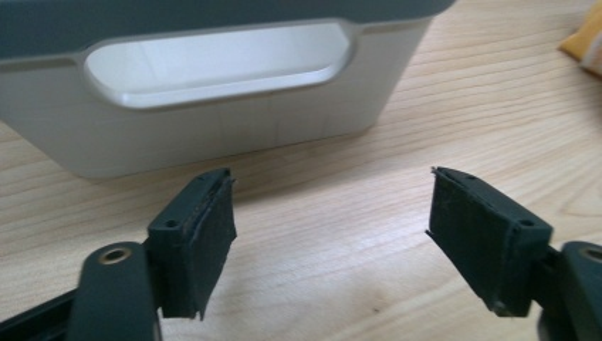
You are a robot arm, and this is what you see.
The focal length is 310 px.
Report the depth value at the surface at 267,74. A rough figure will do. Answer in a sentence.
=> It's about 20 centimetres away.
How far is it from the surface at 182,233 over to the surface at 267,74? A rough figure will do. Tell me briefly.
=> approx 16 centimetres
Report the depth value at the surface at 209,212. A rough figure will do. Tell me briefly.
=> Estimated at 8 centimetres.
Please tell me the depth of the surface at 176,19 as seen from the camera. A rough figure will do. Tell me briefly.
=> Looks like 8 centimetres.
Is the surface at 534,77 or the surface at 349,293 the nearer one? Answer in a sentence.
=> The surface at 349,293 is the nearer one.
